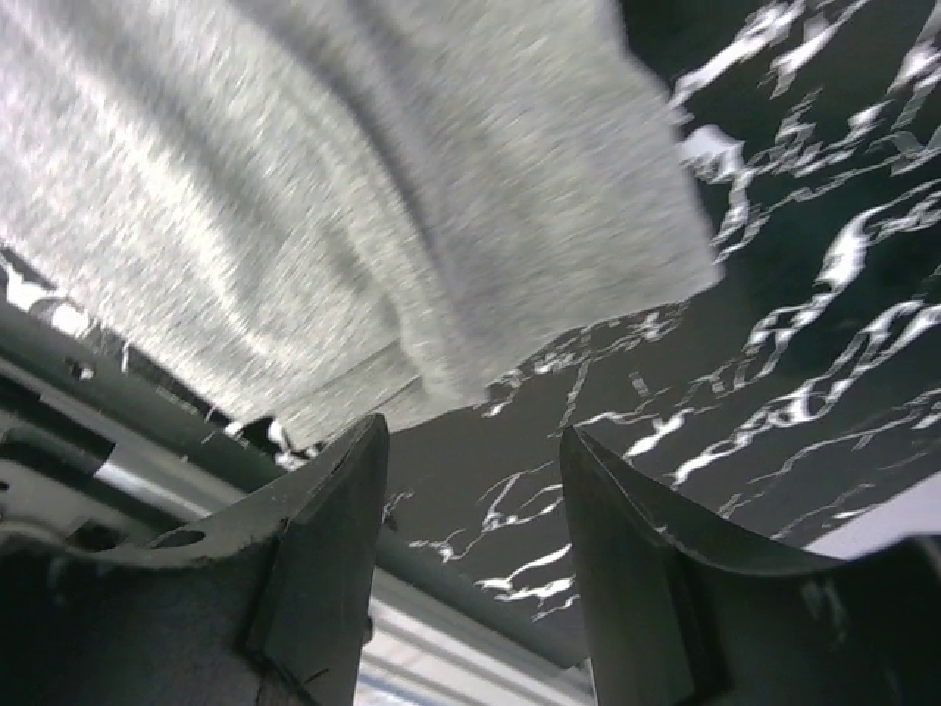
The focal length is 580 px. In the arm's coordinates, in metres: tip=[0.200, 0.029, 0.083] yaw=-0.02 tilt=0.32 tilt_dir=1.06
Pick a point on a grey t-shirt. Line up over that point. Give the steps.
Grey t-shirt: at (341, 206)
Spot straight below the gripper: (446, 331)
Error right in the image ≈ -0.030 m
Error up in the image ≈ 0.041 m
Image right, in the arm's axes = (cos(yaw), sin(yaw)) = (cos(-0.02), sin(-0.02)) = (1.000, -0.020)
Image up, in the arm's axes = (-sin(yaw), cos(yaw)) = (0.020, 1.000)
Move = error right × image right + error up × image up = -0.030 × (1.000, -0.020) + 0.041 × (0.020, 1.000) = (-0.029, 0.042) m
Target = tip + move = (0.200, 0.029) + (-0.029, 0.042) = (0.171, 0.071) m
Distance to move = √((-0.029)² + 0.042²) = 0.051 m
Lined up before the move (within 0.02 m)? 0.051 ≥ 0.02, so no
